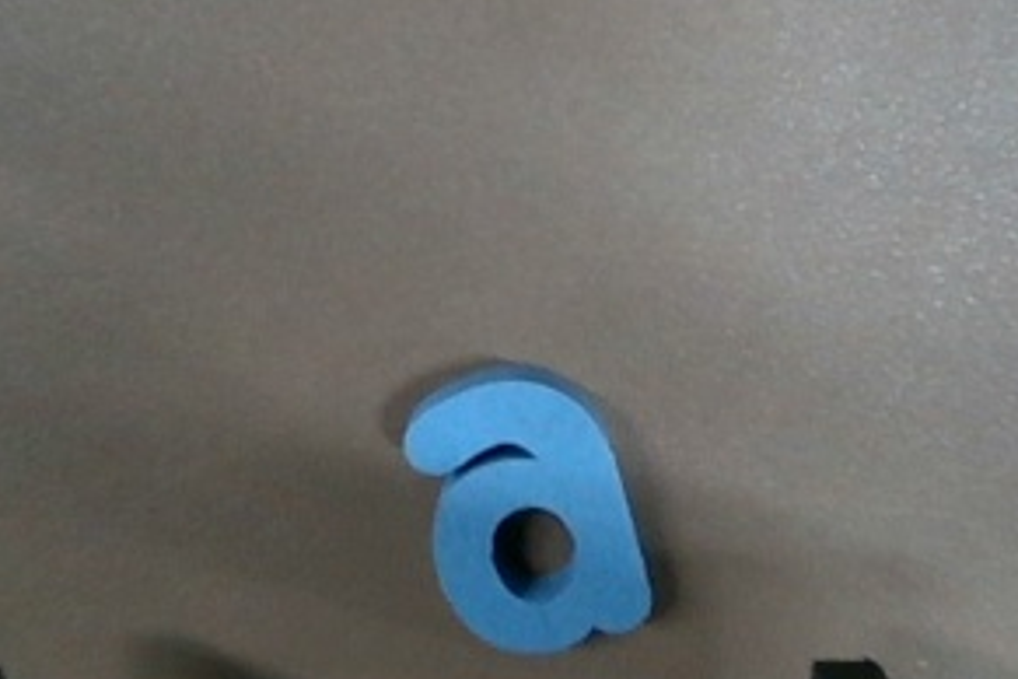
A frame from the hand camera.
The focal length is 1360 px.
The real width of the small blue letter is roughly 0.023 m.
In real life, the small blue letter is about 0.035 m long.
